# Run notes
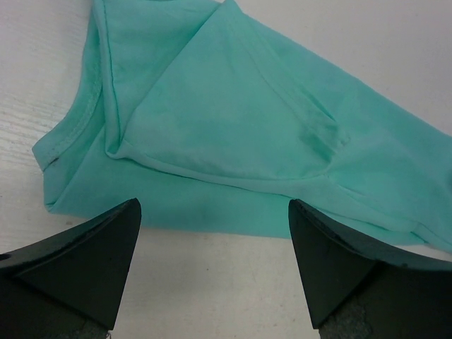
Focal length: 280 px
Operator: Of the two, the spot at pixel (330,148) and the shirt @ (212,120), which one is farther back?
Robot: the spot at pixel (330,148)
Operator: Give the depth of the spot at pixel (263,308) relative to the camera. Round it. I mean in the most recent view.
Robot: 10 inches
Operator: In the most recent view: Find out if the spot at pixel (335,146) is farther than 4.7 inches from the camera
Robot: yes
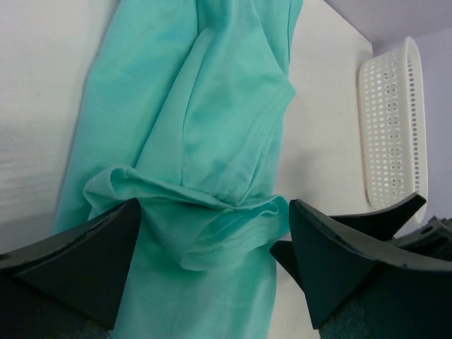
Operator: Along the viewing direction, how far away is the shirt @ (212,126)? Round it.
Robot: 8 inches
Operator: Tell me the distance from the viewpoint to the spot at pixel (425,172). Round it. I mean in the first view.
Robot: 15 inches
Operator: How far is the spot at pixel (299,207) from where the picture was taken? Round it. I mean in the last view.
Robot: 5 inches
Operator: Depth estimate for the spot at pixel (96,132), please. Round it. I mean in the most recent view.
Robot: 6 inches
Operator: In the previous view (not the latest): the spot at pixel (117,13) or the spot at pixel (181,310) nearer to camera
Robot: the spot at pixel (117,13)
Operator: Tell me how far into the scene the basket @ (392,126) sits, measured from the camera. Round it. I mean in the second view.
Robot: 19 inches
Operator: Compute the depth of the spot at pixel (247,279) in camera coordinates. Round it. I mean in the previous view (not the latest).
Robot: 10 inches
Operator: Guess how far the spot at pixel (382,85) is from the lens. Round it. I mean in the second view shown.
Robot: 20 inches
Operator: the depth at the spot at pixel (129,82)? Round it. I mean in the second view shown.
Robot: 7 inches
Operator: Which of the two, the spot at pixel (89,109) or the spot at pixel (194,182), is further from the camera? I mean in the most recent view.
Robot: the spot at pixel (194,182)
